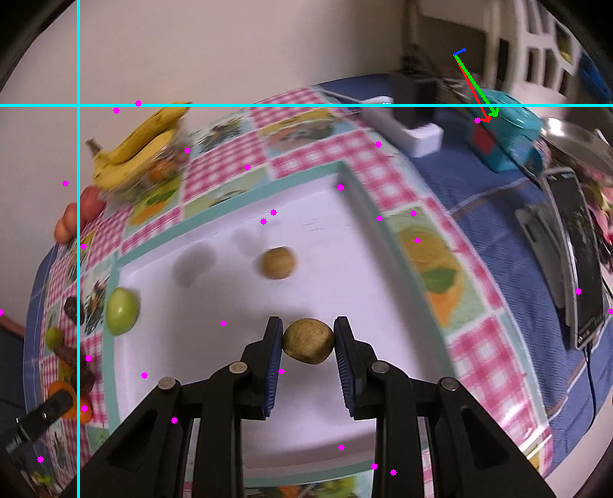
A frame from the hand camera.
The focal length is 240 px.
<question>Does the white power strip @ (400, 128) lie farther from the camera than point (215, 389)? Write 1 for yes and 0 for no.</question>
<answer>1</answer>
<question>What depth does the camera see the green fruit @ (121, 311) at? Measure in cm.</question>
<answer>17.6 cm</answer>
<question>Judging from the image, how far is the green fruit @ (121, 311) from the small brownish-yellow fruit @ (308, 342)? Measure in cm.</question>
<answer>19.6 cm</answer>
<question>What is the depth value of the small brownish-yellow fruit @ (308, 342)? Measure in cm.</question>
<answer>10.6 cm</answer>
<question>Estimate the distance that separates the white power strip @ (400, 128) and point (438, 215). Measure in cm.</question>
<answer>11.5 cm</answer>
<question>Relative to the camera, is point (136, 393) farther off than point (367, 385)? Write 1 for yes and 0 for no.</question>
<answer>1</answer>
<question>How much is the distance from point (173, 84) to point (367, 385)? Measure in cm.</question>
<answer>51.3 cm</answer>
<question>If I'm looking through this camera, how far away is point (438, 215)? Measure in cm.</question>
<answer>18.6 cm</answer>
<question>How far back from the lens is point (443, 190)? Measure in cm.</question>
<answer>19.5 cm</answer>
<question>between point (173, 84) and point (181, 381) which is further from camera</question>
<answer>point (173, 84)</answer>
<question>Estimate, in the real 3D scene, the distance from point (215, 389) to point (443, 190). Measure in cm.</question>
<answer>23.9 cm</answer>
